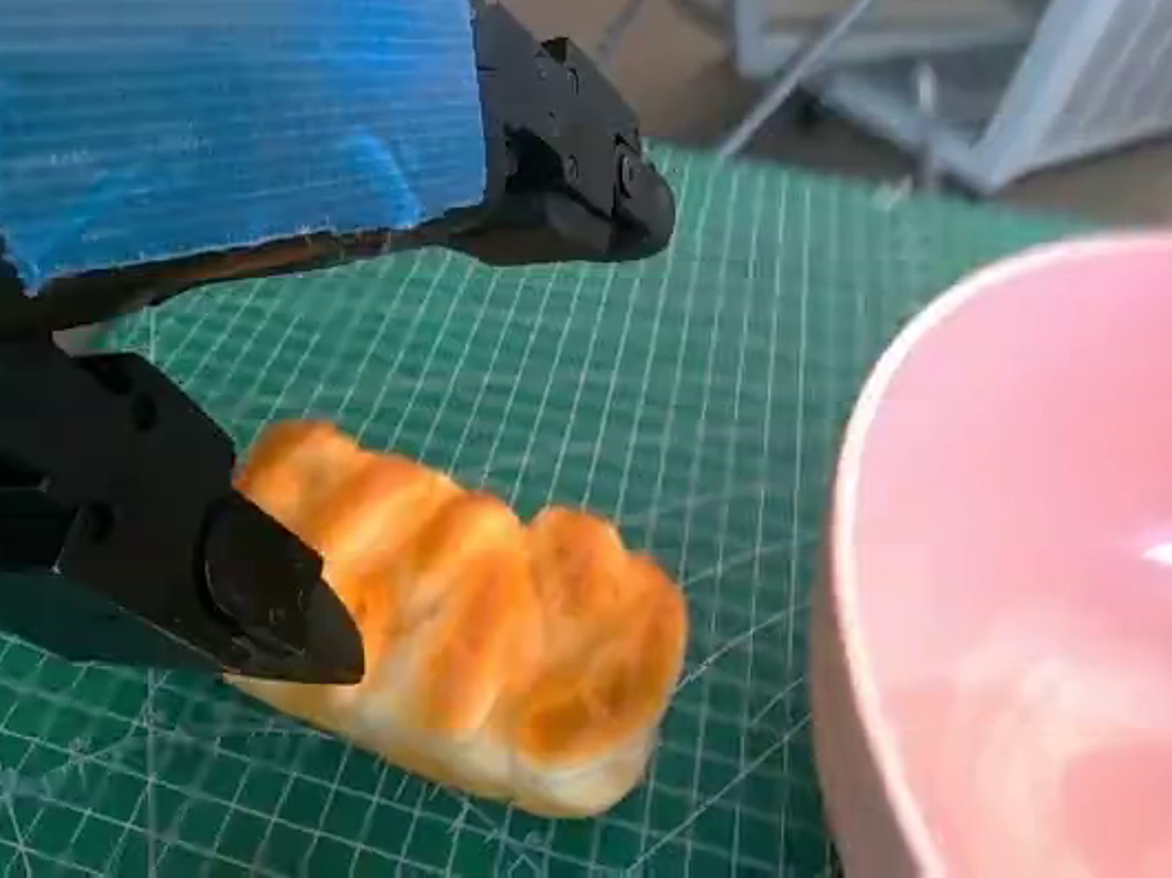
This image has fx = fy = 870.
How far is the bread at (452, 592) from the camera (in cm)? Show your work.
True size ~ 5.8 cm
Opposite edges: (394, 761), (486, 494)
Size in pixels = sqrt((486 - 394)**2 + (761 - 494)**2) = 282 px
Distance from the camera = focal length * true size / size in pixels = 870 * 5.8 / 282 = 17.9 cm
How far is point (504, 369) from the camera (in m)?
0.273
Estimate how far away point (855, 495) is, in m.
0.133
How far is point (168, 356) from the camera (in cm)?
27.0
